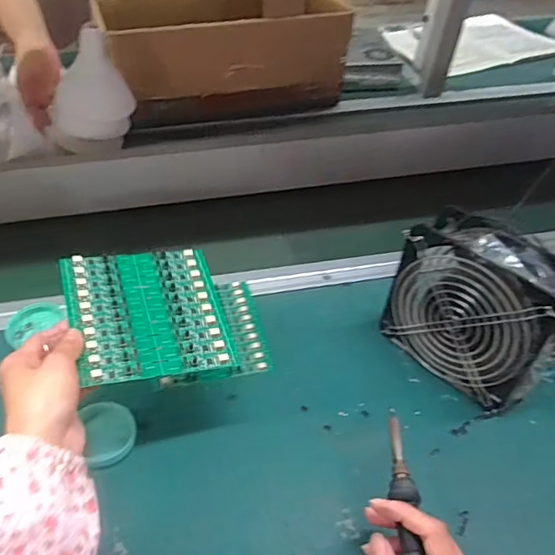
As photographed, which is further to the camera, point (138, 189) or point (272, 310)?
point (138, 189)

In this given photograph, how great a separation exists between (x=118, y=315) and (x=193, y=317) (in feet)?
0.214

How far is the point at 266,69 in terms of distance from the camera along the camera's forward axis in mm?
924

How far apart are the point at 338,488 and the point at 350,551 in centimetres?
5.6

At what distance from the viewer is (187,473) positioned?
0.441 meters

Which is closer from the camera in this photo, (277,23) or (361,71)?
(277,23)

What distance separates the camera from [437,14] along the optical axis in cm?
100.3

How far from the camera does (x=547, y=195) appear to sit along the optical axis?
0.656 metres

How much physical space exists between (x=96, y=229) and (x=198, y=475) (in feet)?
1.482

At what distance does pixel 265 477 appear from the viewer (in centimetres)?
44.6

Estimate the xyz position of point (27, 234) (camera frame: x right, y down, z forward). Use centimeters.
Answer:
(-36.5, -6.0, 71.8)

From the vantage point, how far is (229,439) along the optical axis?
1.547 ft

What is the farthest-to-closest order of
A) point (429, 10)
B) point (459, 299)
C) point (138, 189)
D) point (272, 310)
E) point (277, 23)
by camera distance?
point (429, 10) → point (277, 23) → point (138, 189) → point (272, 310) → point (459, 299)

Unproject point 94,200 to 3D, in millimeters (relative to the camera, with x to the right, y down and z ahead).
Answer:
(-273, -109, 747)

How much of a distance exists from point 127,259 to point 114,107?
387 mm

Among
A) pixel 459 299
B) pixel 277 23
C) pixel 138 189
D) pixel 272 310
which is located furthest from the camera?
pixel 277 23

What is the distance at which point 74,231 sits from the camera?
741 mm

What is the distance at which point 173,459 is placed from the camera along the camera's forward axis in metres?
0.448

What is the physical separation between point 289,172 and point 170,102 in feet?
0.791

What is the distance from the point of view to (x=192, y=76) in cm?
88.0

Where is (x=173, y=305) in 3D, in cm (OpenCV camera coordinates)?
(-9.5, 2.7, 44.4)

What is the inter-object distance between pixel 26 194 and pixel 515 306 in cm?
63.5

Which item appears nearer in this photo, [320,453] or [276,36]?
[320,453]
